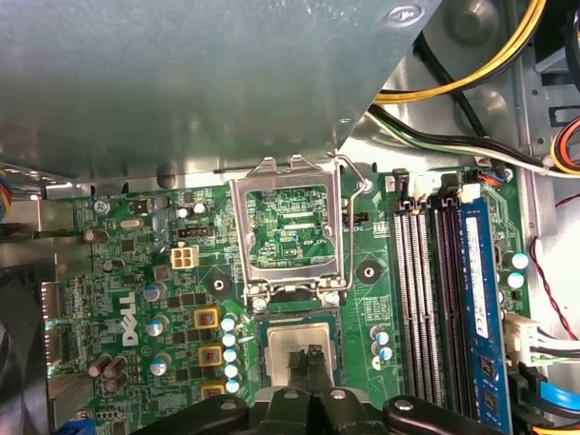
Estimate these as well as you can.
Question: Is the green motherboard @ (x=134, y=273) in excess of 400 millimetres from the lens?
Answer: No.

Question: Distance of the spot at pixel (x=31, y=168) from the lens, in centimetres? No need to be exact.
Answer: I'd estimate 15 centimetres.

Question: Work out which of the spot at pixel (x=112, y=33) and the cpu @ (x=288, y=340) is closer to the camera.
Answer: Closer: the spot at pixel (x=112, y=33)

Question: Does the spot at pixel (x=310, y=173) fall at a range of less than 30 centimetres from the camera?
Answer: Yes.

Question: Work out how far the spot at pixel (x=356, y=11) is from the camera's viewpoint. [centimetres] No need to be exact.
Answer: Its depth is about 6 centimetres.

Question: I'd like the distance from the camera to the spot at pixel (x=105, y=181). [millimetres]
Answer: Its depth is about 196 millimetres.

